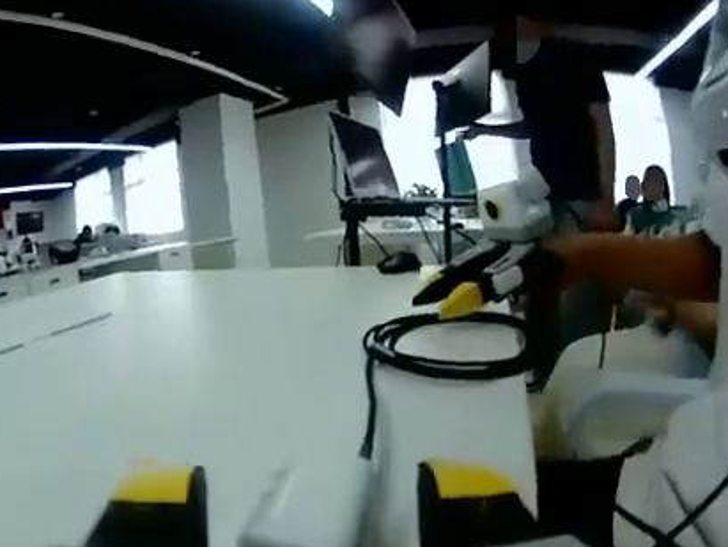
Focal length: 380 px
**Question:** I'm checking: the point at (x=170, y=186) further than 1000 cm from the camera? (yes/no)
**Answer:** No.

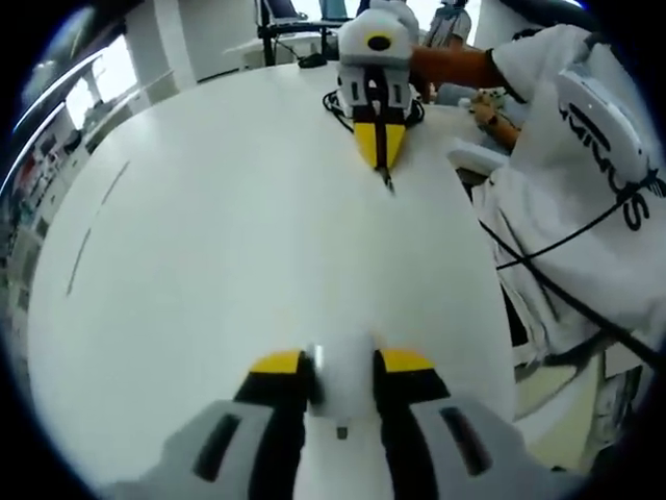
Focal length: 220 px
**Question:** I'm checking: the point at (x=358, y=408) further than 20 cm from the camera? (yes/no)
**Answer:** No.

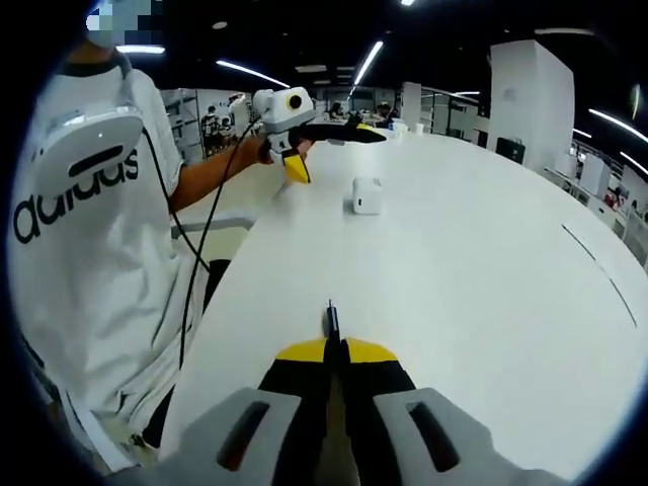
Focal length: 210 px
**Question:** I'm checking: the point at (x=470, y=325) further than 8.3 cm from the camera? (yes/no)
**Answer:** Yes.

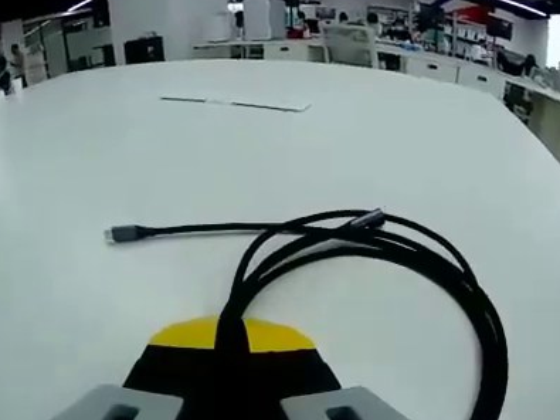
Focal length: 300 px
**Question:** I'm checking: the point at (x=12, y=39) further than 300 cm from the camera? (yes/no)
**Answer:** Yes.

